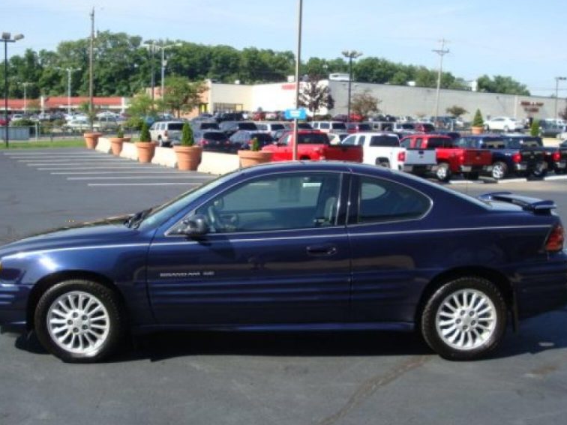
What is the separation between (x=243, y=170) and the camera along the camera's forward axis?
604 centimetres

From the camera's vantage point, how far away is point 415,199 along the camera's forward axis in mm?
5888

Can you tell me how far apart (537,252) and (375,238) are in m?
1.40

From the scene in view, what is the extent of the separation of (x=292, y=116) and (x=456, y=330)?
14.2 meters

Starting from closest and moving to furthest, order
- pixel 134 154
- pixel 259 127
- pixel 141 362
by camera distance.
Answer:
1. pixel 141 362
2. pixel 134 154
3. pixel 259 127

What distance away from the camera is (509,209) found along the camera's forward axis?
20.2 feet

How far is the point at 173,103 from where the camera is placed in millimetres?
69815

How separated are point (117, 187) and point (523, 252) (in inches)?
639

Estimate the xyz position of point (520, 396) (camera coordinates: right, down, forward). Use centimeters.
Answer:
(170, 133, 508)

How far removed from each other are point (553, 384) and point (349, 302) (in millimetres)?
1643

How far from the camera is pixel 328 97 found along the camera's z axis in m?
75.8

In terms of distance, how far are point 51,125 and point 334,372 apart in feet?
200

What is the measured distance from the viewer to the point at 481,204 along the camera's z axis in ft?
20.0

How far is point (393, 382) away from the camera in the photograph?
5.32 meters

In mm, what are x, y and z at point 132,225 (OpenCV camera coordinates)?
(-1290, 109, 6020)

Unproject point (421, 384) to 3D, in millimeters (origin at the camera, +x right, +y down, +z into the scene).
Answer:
(1038, 1289, 5294)

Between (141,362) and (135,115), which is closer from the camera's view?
(141,362)

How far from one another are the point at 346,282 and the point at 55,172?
74.3ft

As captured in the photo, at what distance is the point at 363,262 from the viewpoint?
18.5 ft

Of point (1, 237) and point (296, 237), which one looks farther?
point (1, 237)

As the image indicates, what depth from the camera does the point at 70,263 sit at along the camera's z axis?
556cm

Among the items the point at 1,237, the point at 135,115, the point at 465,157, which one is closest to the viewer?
the point at 1,237

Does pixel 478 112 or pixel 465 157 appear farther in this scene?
pixel 478 112
